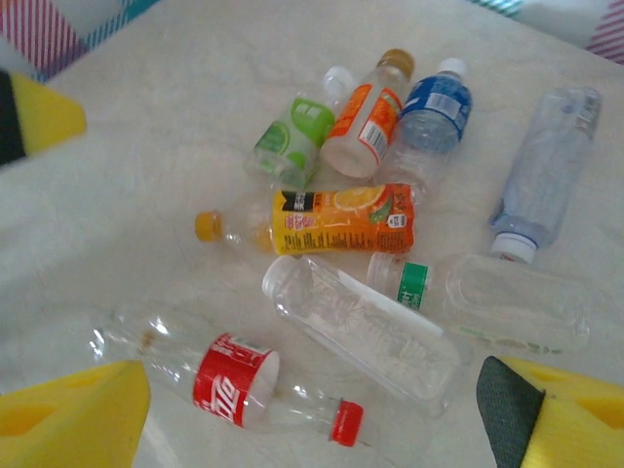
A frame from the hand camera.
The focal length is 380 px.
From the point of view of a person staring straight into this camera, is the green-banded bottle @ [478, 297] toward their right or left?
left

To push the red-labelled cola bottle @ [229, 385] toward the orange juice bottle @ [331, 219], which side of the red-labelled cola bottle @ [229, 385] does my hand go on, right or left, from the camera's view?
left

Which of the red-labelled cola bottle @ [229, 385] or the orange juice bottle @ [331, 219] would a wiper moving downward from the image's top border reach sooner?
the orange juice bottle

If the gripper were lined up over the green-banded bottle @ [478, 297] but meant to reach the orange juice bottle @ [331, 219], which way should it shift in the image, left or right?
left

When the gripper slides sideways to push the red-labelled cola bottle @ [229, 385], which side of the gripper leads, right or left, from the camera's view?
left

